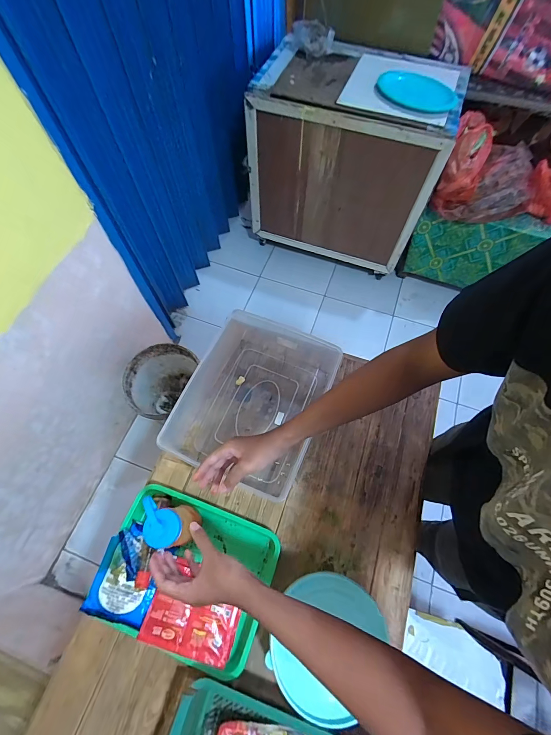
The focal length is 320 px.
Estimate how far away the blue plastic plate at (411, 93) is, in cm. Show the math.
Edge pixels: (375, 83), (457, 104)
Physical span: about 31.1 cm
Span in pixels = sqrt((457 - 375)^2 + (104 - 83)^2) = 85 px
Depth = focal length * physical span / span in pixels = 320 * 31.1 / 85 = 117.1 cm
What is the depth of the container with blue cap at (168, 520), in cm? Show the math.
Edge pixels: (143, 523), (201, 523)
Physical span: about 10.4 cm
Span in pixels = 201 - 143 = 58 px
Depth = focal length * physical span / span in pixels = 320 * 10.4 / 58 = 57.4 cm
